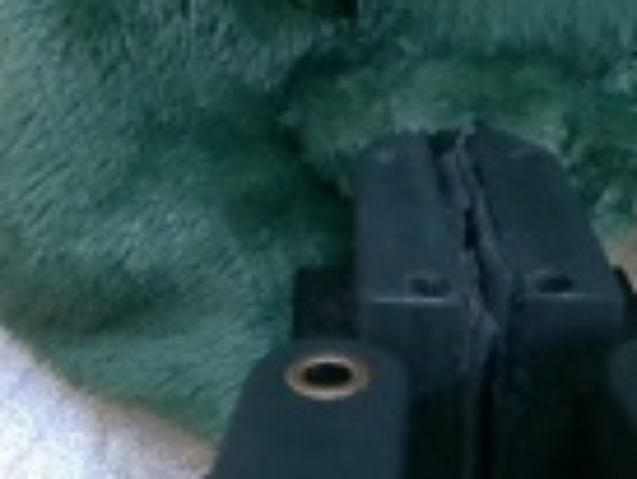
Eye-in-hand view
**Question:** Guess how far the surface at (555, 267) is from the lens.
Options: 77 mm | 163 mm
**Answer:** 77 mm

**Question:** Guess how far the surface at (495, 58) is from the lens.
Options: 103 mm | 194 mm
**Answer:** 103 mm

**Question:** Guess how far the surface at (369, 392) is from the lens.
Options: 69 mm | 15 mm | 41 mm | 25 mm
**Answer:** 69 mm

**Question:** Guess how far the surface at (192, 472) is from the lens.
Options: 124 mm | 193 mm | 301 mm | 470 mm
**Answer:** 124 mm

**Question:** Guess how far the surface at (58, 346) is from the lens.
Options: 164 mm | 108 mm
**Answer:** 108 mm

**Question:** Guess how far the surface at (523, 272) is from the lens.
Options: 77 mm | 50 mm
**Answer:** 77 mm

